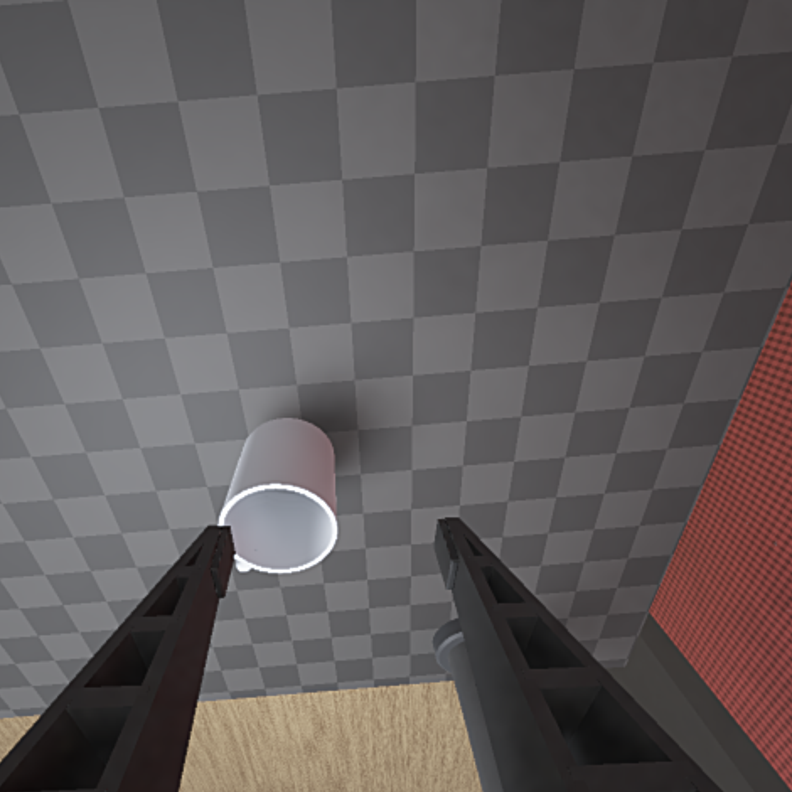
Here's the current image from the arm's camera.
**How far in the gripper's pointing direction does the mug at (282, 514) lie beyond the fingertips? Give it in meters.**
0.17

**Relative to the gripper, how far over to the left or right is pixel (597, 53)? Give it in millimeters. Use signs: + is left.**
-162

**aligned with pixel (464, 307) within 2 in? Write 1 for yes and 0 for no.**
0

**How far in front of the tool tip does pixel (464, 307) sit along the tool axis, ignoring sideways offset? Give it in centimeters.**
21

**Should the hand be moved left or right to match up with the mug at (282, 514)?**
left

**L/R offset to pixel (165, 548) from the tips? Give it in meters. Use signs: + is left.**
0.17

